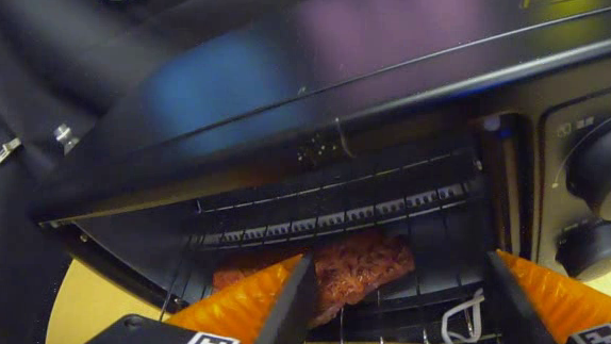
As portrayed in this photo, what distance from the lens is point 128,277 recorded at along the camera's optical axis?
22.2cm

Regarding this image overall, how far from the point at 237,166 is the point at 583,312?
0.388 ft

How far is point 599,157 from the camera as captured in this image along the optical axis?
76 millimetres

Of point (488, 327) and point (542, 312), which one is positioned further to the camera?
point (488, 327)

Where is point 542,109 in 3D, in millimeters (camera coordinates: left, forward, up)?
(-62, 75, 18)

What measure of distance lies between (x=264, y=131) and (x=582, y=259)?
137 mm

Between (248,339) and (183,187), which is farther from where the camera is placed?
(183,187)

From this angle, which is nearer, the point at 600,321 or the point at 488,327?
the point at 600,321

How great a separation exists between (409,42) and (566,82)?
59 mm

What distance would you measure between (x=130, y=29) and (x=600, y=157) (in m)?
0.814

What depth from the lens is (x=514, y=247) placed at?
0.128 metres

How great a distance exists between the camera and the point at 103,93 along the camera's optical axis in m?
0.740

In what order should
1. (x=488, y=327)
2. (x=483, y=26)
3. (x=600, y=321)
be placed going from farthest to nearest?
(x=488, y=327) > (x=483, y=26) > (x=600, y=321)

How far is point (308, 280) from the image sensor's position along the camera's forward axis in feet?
0.494

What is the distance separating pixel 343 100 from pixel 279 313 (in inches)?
3.35

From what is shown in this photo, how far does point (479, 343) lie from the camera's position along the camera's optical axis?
0.173m

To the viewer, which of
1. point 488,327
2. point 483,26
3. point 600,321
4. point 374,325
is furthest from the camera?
point 374,325

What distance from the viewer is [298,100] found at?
11.1 cm

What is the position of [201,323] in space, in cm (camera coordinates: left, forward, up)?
(3.7, 10.3, -5.8)

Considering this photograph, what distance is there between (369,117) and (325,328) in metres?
0.212

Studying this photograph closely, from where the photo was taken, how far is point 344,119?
9.1 cm

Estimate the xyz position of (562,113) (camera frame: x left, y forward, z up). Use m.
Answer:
(-0.069, 0.075, 0.016)

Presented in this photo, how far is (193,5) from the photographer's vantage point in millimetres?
603
